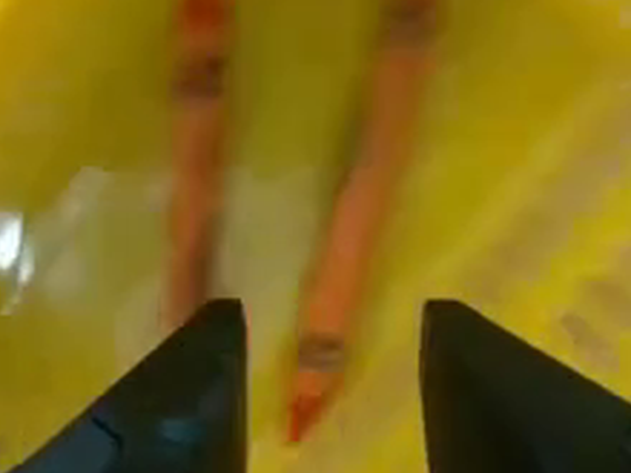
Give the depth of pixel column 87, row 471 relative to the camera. Approximately 65mm.
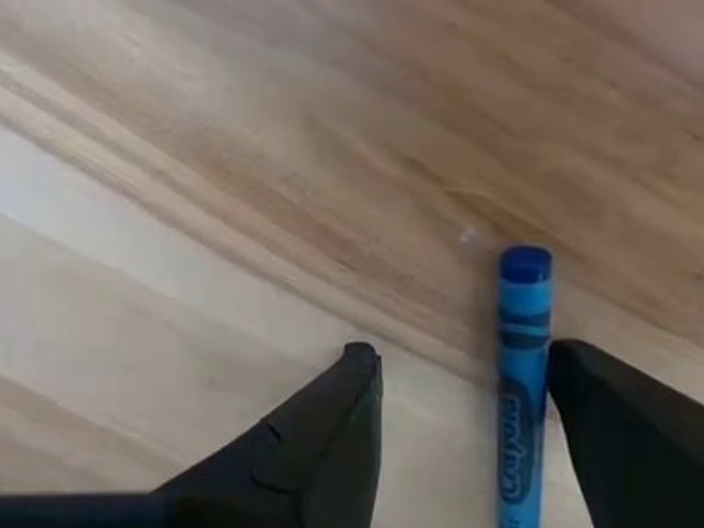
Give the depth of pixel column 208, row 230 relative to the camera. Approximately 103mm.
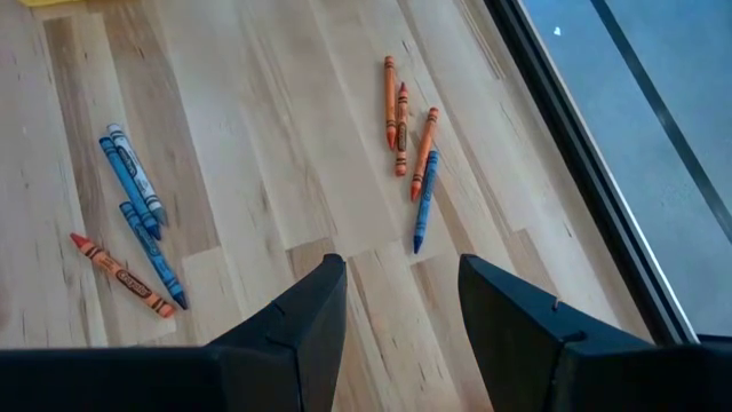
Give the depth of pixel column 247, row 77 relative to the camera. Approximately 325mm.
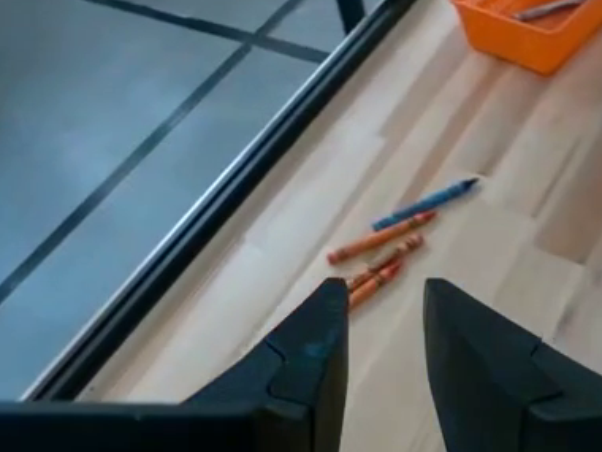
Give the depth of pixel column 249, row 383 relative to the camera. Approximately 63mm.
